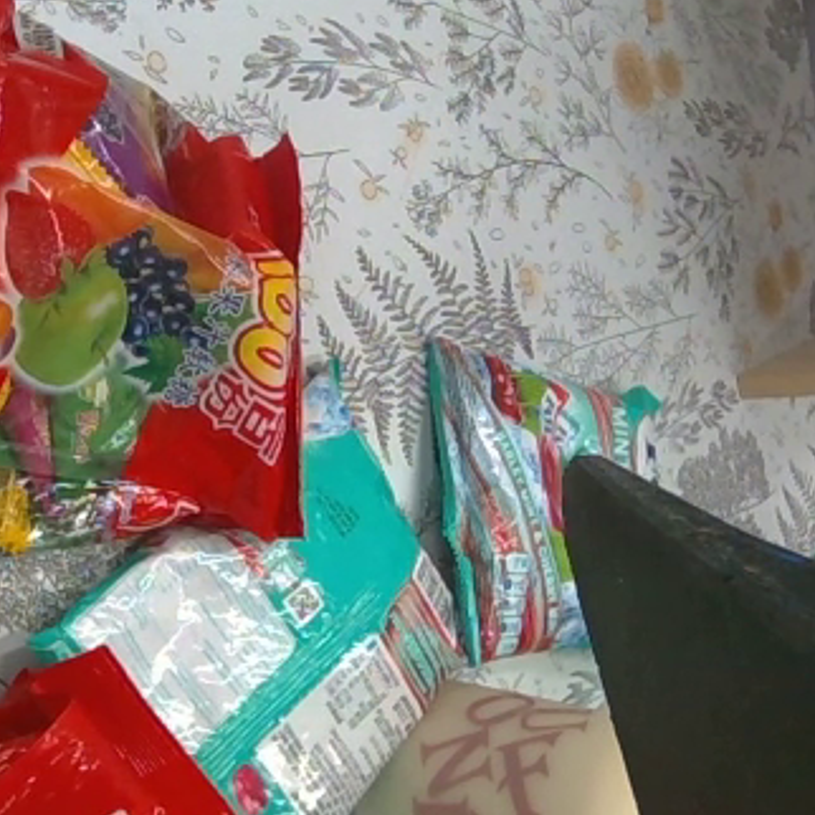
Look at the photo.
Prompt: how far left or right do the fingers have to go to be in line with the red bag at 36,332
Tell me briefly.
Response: 6.1 cm to the left or so.

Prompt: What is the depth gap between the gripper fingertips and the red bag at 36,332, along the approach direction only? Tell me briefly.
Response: About 8.4 cm, forward only.

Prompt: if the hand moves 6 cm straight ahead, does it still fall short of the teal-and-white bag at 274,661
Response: No

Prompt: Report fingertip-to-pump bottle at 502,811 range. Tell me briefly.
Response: 22.8 cm away.

